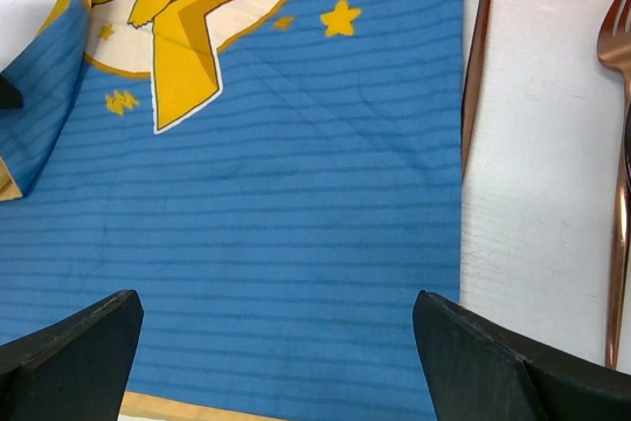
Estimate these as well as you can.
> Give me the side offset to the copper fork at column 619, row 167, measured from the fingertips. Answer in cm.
18.1 cm to the right, approximately.
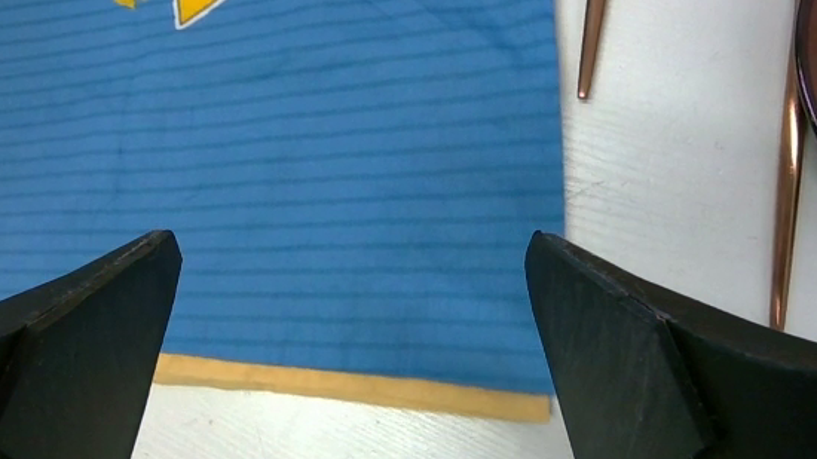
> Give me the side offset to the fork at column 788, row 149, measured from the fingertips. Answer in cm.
17.7 cm to the right, approximately.
